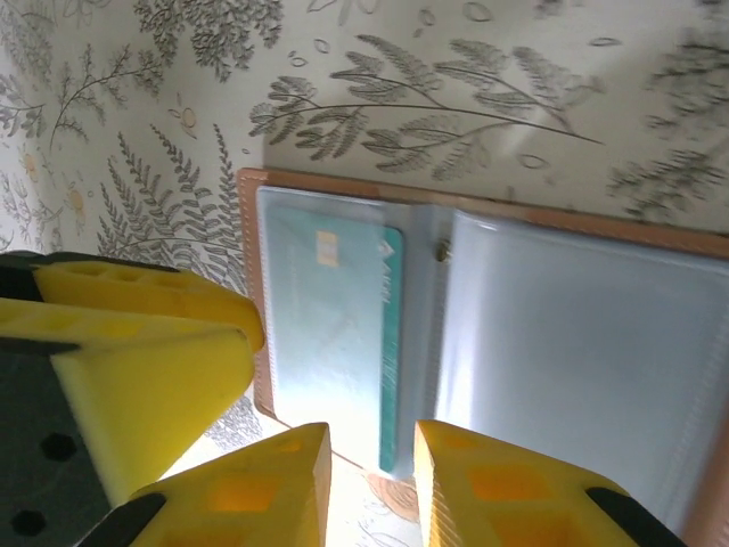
(1) Which is the more distant of the surface at x=580, y=80 and the surface at x=25, y=57?
Solution: The surface at x=25, y=57.
(2) Which is the more distant of the surface at x=140, y=308 and the surface at x=666, y=280?
Solution: The surface at x=140, y=308.
(3) Which is the more distant of the surface at x=213, y=383 and the surface at x=108, y=529?
Solution: The surface at x=213, y=383.
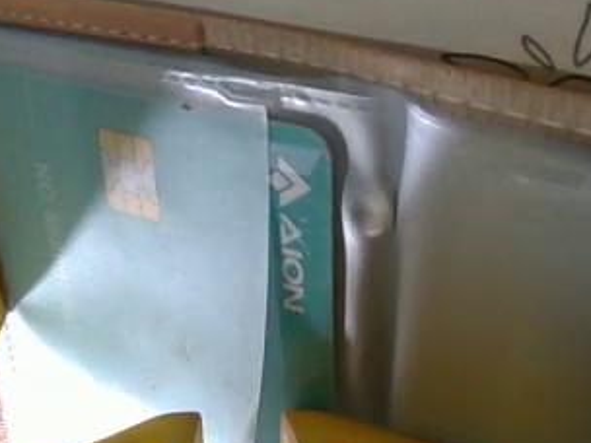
(4) Which is the more distant of the surface at x=294, y=389 and the surface at x=389, y=12?
Solution: The surface at x=294, y=389.
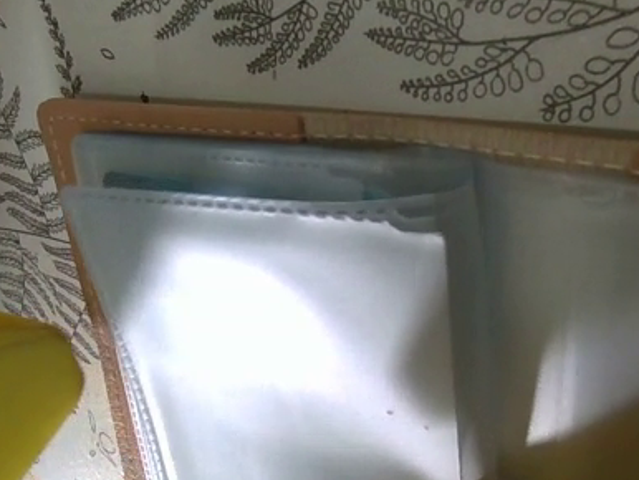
(5) Which is the more distant of the surface at x=432, y=24 and the surface at x=168, y=300?
Solution: The surface at x=168, y=300.
